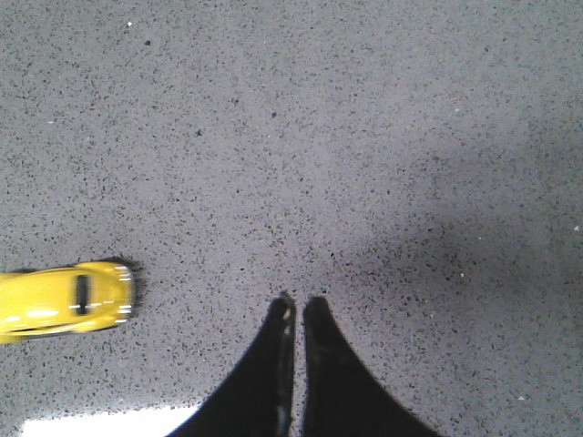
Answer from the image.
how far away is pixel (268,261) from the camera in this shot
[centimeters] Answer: 31.4 centimeters or so.
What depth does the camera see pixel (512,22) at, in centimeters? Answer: Looks like 34.5 centimeters.
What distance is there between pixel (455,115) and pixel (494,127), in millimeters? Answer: Close to 29 millimeters.
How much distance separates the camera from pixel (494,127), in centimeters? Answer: 32.6 centimeters.
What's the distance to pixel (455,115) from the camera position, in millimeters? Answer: That's 331 millimeters.
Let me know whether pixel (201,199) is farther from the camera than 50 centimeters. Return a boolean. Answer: false
